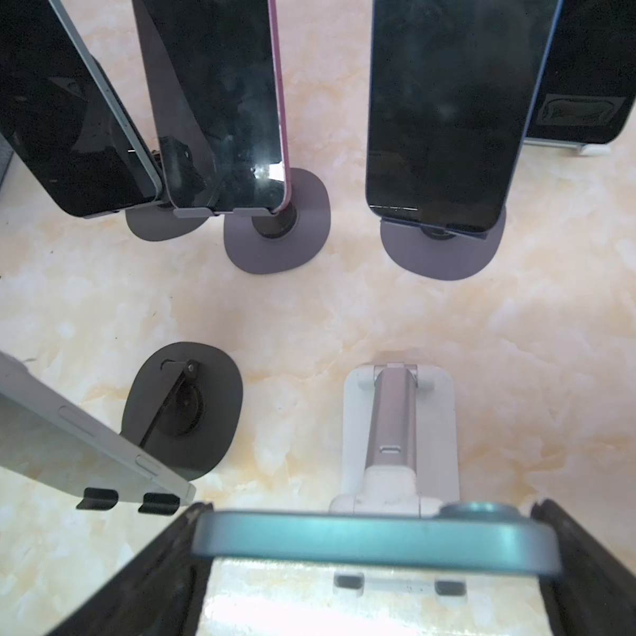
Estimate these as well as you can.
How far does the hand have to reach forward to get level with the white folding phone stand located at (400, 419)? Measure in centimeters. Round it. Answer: 7
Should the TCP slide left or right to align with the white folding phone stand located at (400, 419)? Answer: right
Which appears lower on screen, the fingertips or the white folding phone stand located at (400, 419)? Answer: The fingertips
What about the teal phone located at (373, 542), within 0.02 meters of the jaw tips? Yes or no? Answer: No
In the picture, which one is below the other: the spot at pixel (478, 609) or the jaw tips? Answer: The spot at pixel (478, 609)
